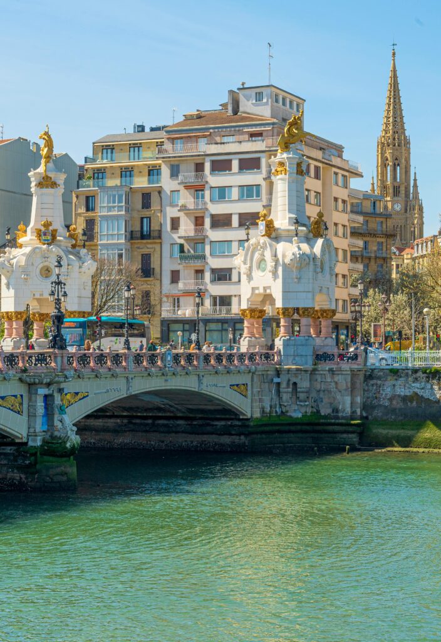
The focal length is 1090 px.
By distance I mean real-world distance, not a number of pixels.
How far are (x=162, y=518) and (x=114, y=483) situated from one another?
25.1ft

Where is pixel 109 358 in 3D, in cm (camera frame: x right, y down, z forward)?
(-467, 160, 4591)

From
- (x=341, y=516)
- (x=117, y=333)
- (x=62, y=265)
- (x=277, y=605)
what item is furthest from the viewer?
(x=117, y=333)

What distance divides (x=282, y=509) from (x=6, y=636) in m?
16.4

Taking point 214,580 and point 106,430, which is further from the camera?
point 106,430

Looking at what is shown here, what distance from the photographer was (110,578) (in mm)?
31797

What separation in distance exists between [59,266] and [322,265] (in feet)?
60.6

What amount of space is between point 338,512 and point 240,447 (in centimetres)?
1658

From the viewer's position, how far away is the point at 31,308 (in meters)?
55.8

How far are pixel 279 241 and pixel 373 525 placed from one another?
23687 mm

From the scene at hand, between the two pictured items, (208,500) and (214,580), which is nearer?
(214,580)

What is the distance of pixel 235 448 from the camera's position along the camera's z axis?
5712cm

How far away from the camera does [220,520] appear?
39375mm

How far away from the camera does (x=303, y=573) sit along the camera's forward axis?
32.6 metres

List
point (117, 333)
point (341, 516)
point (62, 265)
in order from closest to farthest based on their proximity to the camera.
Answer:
point (341, 516) < point (62, 265) < point (117, 333)

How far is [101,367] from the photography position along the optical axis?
4522cm

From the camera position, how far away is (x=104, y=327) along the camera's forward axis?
75500mm

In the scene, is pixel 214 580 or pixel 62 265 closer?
pixel 214 580

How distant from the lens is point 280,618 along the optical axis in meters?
28.3

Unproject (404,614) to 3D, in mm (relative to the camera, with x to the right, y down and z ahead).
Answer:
(4908, 7807, 28938)

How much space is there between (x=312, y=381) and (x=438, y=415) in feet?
22.7

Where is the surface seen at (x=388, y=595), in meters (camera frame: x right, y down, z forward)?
(4.69, 7.69, 30.45)

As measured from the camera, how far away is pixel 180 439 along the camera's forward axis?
58.4 metres
